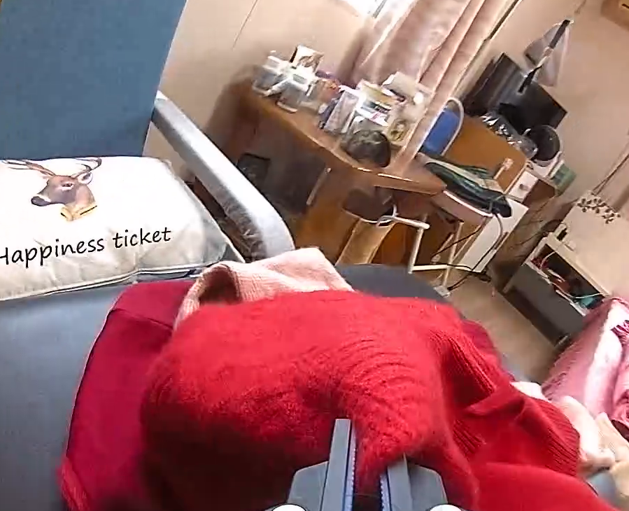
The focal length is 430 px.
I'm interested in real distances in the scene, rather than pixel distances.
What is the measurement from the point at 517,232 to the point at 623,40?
5.184ft

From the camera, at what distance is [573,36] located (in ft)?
7.305

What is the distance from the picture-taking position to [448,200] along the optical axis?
1.557 meters

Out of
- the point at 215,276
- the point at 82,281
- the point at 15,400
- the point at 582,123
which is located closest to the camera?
the point at 15,400

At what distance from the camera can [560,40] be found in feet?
4.376

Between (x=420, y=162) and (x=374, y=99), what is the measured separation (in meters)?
0.382

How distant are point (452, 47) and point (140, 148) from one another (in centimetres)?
108.1

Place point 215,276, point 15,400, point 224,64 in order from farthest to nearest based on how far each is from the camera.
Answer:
point 224,64 > point 215,276 > point 15,400

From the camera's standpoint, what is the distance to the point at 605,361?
3.490ft

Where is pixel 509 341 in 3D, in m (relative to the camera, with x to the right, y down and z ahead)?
(0.981, 0.423, 1.986)

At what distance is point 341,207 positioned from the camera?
1119 mm

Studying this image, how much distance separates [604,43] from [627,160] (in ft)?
2.709

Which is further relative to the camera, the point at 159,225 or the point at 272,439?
the point at 159,225

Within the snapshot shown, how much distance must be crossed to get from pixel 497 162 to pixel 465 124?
25.4 cm

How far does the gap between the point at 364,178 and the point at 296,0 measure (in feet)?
2.173

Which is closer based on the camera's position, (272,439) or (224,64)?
(272,439)

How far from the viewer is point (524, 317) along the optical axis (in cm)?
233.7

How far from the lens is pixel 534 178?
2.064m

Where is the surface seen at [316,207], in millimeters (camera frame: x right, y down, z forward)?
(4, -123, 1102)

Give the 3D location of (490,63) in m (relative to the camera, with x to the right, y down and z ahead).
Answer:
(0.886, -1.050, 1.987)

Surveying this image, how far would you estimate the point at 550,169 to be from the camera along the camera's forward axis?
7.140ft

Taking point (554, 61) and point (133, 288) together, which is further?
point (554, 61)

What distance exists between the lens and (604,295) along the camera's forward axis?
2118mm
